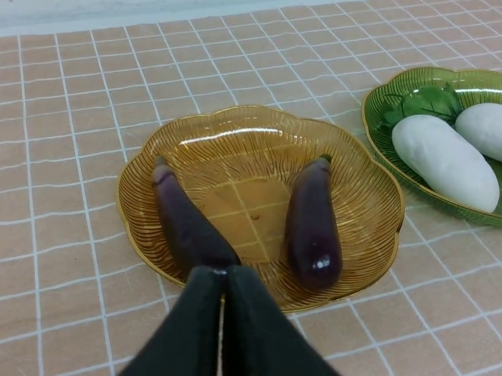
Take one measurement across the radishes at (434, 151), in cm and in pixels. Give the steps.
Real span ≈ 12.5 cm
Edge pixels: (400, 121), (496, 206)
Span in the image = √((496 − 400)² + (206 − 121)²) = 128 px
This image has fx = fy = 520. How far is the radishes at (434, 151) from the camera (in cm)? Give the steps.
Distance = focal length × real span / span in the image = 520 × 12.5 / 128 = 50.8 cm
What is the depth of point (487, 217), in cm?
46.3
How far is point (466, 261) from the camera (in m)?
0.453
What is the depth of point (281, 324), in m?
0.089
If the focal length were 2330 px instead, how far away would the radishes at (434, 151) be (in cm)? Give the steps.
Distance = focal length × real span / span in the image = 2330 × 12.5 / 128 = 227.5 cm
